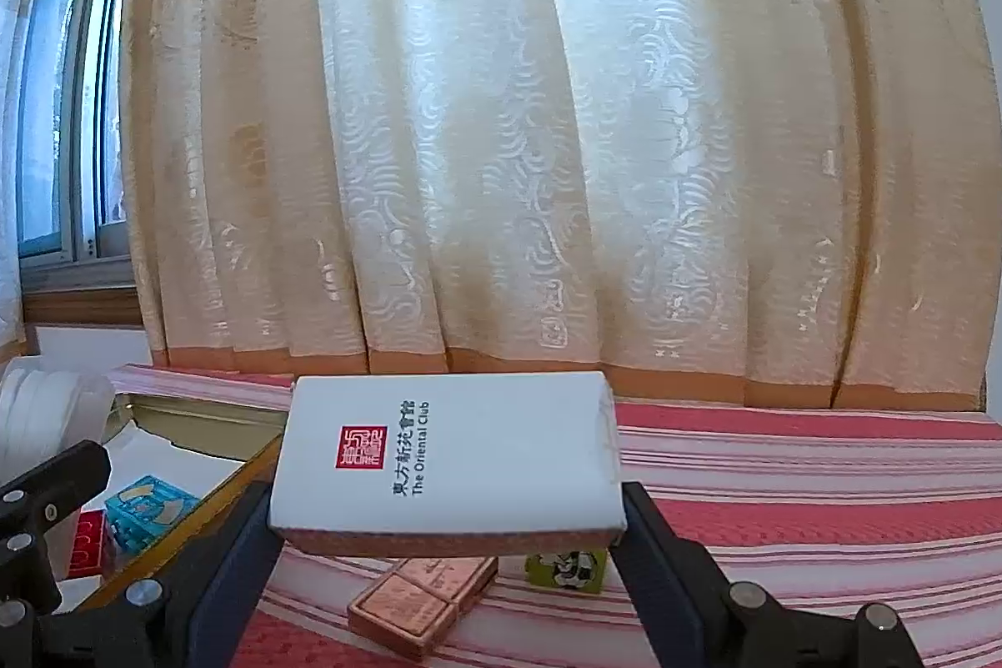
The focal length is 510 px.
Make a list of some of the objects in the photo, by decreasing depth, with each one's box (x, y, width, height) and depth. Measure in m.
open cardboard box: [78, 393, 210, 216]; 0.357 m
blue packet: [105, 475, 95, 79]; 0.239 m
green panda box: [524, 550, 84, 45]; 0.235 m
red box: [67, 510, 44, 68]; 0.215 m
brown box: [348, 572, 110, 88]; 0.208 m
red box: [336, 425, 51, 45]; 0.112 m

